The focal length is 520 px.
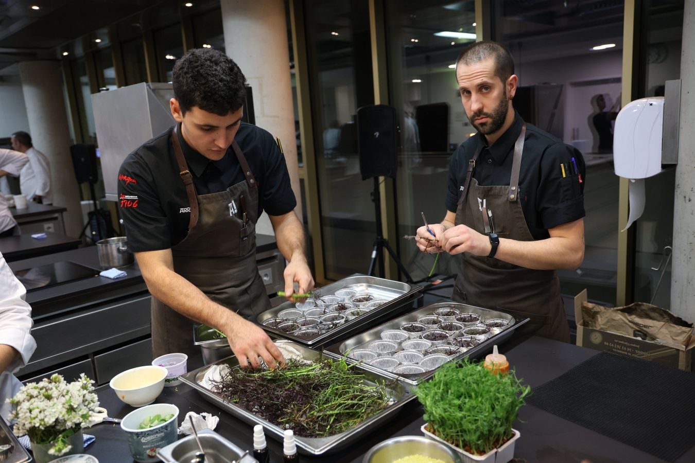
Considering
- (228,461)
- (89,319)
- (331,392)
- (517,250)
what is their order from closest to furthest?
1. (228,461)
2. (331,392)
3. (517,250)
4. (89,319)

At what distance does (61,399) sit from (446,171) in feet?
13.6

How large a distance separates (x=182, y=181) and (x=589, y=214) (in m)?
3.19

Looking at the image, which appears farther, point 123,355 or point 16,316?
point 123,355

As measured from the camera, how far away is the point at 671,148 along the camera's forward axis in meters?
2.92

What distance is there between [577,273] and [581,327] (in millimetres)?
1173

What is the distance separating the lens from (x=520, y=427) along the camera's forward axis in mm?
1305

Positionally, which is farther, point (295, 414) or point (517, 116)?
point (517, 116)

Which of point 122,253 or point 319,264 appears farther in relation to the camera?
point 319,264

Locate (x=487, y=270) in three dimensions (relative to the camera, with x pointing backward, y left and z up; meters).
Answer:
(-2.19, -0.59, -0.16)

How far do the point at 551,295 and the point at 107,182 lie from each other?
3233mm

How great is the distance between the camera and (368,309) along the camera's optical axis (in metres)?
2.13

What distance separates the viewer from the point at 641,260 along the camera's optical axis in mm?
3742

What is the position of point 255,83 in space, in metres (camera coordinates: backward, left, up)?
(-4.96, 0.88, 1.43)

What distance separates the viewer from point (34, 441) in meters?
1.19

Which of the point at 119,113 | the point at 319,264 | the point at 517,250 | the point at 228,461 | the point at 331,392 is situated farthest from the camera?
the point at 319,264

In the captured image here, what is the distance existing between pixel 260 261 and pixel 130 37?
5694mm

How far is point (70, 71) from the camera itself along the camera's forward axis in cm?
963

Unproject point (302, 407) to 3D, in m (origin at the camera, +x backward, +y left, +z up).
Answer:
(-1.35, 0.12, -0.46)

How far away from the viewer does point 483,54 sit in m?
2.03

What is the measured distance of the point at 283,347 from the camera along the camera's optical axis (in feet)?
5.79

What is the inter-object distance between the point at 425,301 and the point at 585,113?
2000 millimetres

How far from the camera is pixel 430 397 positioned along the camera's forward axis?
112cm
